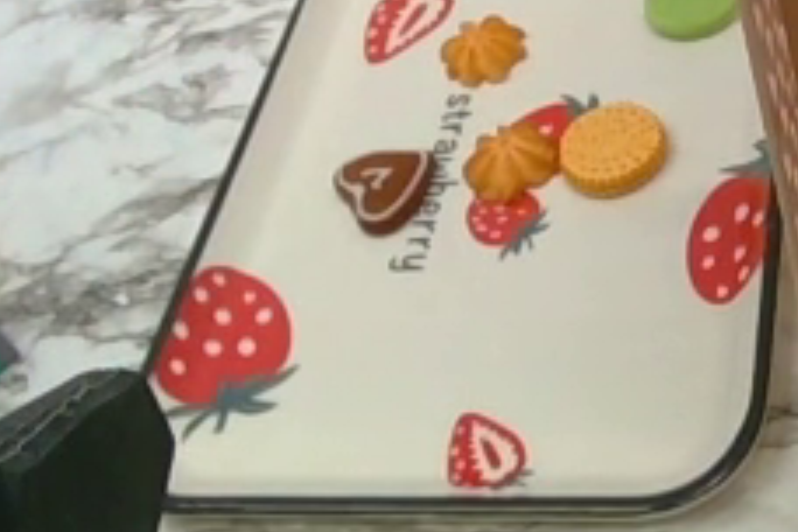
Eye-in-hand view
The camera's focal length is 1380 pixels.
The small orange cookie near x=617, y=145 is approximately 0.045 meters in width.
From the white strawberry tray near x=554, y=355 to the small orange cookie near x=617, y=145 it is 0.104 meters.
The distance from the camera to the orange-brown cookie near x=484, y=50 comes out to 0.672 meters.
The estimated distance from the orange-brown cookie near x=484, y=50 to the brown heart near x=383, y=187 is 0.094 meters.
